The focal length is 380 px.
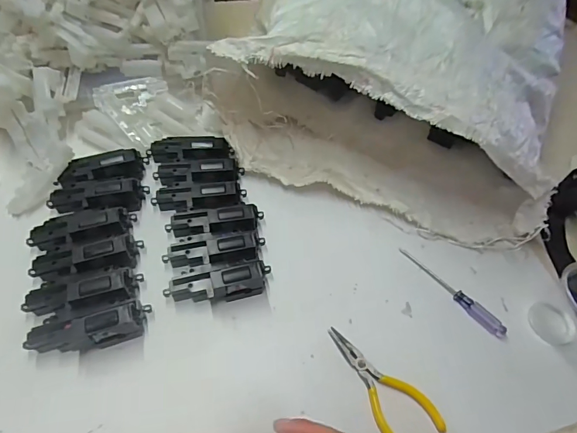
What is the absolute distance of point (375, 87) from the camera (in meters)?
0.366

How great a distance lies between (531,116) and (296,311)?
360 mm

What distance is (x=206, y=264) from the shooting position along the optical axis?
39.4 centimetres

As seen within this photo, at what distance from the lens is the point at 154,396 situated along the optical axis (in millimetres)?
344

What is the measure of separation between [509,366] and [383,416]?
0.442 ft

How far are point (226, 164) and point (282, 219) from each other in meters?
0.091

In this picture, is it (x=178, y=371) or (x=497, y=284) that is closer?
(x=178, y=371)

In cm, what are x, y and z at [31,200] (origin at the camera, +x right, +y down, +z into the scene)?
(-29.1, -1.8, 43.5)

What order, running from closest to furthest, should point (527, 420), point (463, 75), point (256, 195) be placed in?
point (527, 420)
point (463, 75)
point (256, 195)

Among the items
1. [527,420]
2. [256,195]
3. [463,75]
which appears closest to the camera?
[527,420]

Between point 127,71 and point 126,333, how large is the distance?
0.356 m

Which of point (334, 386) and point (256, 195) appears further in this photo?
point (256, 195)

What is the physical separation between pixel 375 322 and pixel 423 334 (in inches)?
1.83

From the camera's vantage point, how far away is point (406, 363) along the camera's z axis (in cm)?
36.9

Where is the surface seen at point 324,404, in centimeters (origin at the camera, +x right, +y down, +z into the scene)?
(3.3, 17.1, 35.0)

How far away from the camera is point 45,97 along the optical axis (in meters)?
0.465

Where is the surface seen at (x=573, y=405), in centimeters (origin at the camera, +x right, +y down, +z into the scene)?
(26.2, 17.4, 35.4)

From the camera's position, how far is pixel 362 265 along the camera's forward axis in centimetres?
42.8

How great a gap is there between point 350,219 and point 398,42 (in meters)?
0.197

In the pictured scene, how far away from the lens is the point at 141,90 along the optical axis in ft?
1.693

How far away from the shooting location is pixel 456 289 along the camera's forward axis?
40.9 cm

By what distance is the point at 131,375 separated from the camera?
1.156 feet

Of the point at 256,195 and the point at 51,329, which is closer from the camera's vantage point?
the point at 51,329
